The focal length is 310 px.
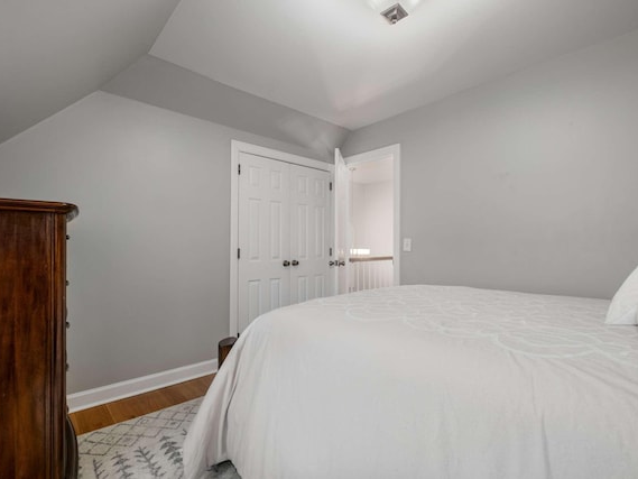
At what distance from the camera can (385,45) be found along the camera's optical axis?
204 centimetres

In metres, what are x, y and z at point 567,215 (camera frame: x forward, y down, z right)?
(2.12, -0.17, 1.75)

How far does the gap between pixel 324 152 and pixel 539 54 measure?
2101 millimetres

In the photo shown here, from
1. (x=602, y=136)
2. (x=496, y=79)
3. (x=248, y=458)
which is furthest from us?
(x=496, y=79)

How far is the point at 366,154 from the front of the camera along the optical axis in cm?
344

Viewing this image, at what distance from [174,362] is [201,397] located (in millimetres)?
458

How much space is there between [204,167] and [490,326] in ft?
8.09

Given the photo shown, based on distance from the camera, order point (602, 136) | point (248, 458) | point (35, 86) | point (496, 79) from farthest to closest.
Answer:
point (496, 79)
point (602, 136)
point (35, 86)
point (248, 458)

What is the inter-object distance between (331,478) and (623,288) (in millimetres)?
1268

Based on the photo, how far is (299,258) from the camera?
11.0 ft

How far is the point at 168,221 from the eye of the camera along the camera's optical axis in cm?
251

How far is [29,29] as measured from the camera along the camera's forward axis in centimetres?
114

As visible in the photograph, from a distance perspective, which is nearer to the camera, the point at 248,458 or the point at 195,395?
the point at 248,458

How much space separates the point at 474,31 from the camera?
1898 mm

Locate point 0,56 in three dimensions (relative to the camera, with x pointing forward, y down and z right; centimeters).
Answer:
(118, -68, -119)

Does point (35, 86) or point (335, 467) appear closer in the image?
point (335, 467)

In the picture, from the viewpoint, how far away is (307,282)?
3.42 m

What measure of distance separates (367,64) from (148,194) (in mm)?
1938

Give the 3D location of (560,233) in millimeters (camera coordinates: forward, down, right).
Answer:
(2149, -40, 1725)

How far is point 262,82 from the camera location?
2526 millimetres

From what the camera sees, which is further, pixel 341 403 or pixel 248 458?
pixel 248 458

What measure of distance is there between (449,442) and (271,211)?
2662 mm

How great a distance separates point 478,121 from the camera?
8.43 feet
